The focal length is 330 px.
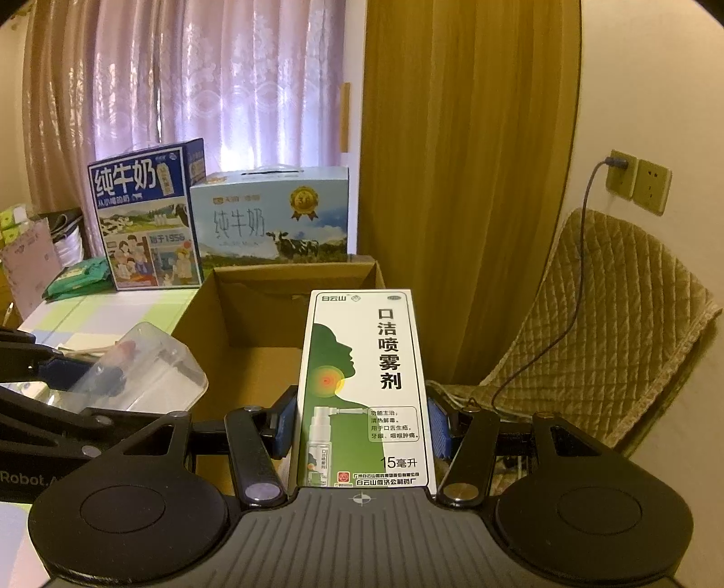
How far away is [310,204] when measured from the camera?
53.0cm

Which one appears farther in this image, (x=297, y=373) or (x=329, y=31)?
(x=329, y=31)

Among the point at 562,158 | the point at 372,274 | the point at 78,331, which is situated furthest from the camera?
the point at 562,158

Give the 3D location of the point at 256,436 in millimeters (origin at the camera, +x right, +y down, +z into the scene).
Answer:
(-27, 32, 81)

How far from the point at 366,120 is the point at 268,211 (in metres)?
0.27

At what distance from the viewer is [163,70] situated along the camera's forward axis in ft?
3.34

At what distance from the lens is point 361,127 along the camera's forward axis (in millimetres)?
590

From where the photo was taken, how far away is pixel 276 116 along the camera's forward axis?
4.046 ft

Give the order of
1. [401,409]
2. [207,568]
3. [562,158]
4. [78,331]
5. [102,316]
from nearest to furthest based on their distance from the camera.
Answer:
[207,568]
[401,409]
[78,331]
[102,316]
[562,158]

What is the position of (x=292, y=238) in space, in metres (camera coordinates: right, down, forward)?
(-0.114, -0.126, 0.560)

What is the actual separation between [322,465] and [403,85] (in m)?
0.67

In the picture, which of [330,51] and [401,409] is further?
[330,51]

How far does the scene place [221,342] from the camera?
0.42 meters

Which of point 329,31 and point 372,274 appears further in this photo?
point 329,31

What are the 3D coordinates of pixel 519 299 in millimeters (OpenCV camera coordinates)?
(435, -37, 854)

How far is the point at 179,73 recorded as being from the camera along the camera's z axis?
1.05 metres

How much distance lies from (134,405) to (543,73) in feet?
2.82

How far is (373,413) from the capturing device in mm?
124

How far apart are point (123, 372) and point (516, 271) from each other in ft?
2.82

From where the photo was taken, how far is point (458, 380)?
3.284 ft

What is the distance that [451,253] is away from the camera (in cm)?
76.0

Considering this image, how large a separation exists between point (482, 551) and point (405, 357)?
0.10m

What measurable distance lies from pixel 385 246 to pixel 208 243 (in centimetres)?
37.3
